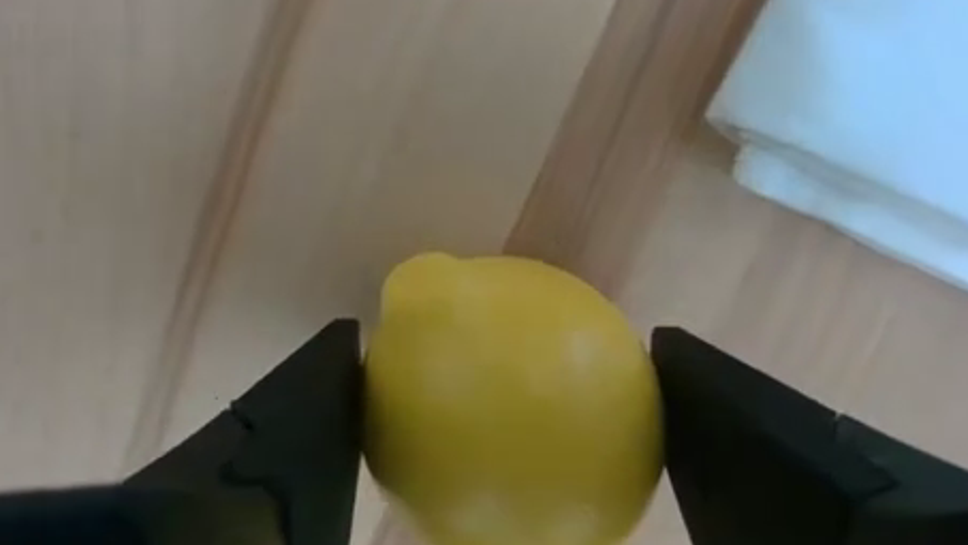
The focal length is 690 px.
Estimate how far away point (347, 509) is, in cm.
8.8
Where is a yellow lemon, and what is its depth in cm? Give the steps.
Location: (511, 443)
Opposite edges: (366, 416), (659, 416)
Span in the image = 659 − 366 = 293 px
Real span ≈ 3.8 cm
Distance = focal length × real span ÷ span in the image = 690 × 3.8 ÷ 293 = 8.9 cm
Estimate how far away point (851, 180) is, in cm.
11.4
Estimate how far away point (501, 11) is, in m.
0.102
